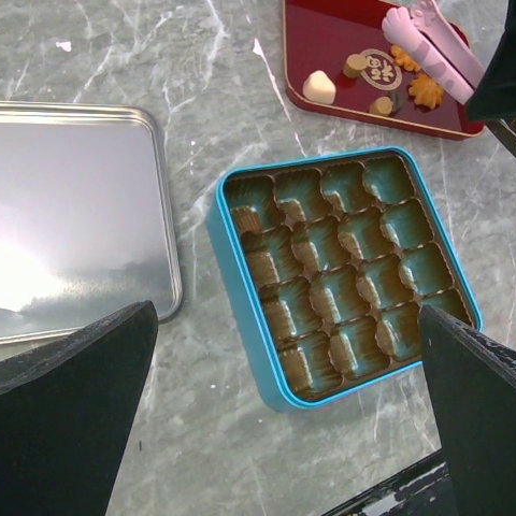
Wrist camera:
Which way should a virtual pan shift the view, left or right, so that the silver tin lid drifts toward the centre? left
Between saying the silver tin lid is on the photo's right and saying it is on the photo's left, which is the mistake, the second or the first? the first
